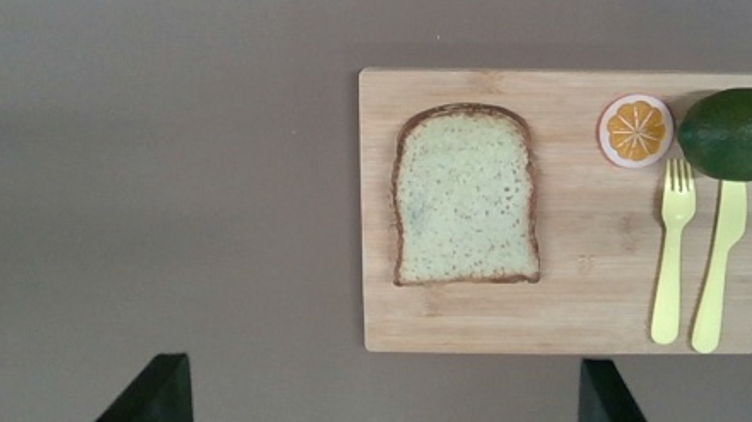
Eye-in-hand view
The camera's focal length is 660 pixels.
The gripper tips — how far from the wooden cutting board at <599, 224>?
About 0.391 meters.
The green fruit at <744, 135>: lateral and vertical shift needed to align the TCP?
Adjust 0.224 meters to the right and 0.026 meters up.
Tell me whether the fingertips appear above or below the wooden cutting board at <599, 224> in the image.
The fingertips appear below the wooden cutting board at <599, 224> in the image.
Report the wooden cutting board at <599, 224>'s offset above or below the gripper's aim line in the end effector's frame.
The up/down move of the end effector in its own frame that lines it up with the wooden cutting board at <599, 224> is 0.054 meters down.
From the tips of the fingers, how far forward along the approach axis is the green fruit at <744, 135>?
I'd say 0.287 meters.
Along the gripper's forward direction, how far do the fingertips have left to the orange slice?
The orange slice is 0.342 meters ahead.
